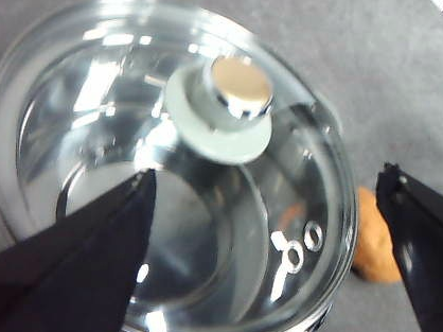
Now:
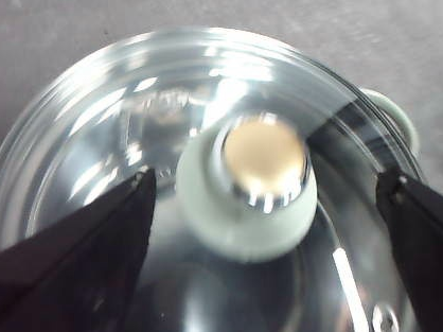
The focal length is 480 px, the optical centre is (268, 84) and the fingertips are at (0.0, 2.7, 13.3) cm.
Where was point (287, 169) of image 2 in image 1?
[256, 94]
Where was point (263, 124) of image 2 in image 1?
[242, 63]
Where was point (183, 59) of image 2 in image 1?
[169, 30]
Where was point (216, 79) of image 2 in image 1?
[194, 55]
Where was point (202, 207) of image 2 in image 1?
[182, 118]
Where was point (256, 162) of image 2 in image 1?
[234, 84]
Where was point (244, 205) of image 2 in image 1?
[220, 113]
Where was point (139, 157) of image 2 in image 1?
[113, 111]
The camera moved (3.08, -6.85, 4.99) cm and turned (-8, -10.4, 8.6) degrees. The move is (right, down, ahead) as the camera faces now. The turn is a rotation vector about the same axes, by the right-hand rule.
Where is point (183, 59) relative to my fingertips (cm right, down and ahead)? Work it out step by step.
Same point in image 1: (169, 30)
Lens distortion: small
With the camera's turn undone = (169, 30) rotated by (8, 10.4, -8.6) degrees = (244, -28)
Parallax in y = -28 − 59 = -87 px
Pixels from centre = -28 − 84 = -112 px
Depth = (focal length × move down − pixels from centre × move ahead) / parallax = (480 × (-6.85) − (-112) × 4.99) / (-87) = (-3288 − (-558.88)) / (-87) = -2729.12 / (-87) = 31.4 cm
Right of the camera = (x − centre x) × depth / focal length = (183 − 268) × 31.4 / 480 = -5.6 cm
Down from the camera = (y − centre y) × depth / focal length = (59 − 84) × 31.4 / 480 = -1.6 cm
From the fingertips = (right, down, depth) − fingertips = (-5.6, -1.6, 31.4) − (0.0, 2.7, 13.3) = (-5.6, -4.3, 18.1) cm
Between the fingers? no
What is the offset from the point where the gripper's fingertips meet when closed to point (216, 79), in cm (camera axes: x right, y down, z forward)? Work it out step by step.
Same point in image 1: (194, 55)
Lens distortion: small
With the camera's turn undone = (194, 55) rotated by (8, 10.4, -8.6) degrees = (272, -7)
Parallax in y = -7 − 79 = -86 px
Pixels from centre = -7 − 84 = -91 px
Depth = (focal length × move down − pixels from centre × move ahead) / parallax = (480 × (-6.85) − (-91) × 4.99) / (-86) = (-3288 − (-454.09)) / (-86) = -2833.91 / (-86) = 33.0 cm
Right of the camera = (x − centre x) × depth / focal length = (216 − 268) × 33.0 / 480 = -3.6 cm
Down from the camera = (y − centre y) × depth / focal length = (79 − 84) × 33.0 / 480 = -0.3 cm
From the fingertips = (right, down, depth) − fingertips = (-3.6, -0.3, 33.0) − (0.0, 2.7, 13.3) = (-3.6, -3.0, 19.7) cm
Between the fingers? no
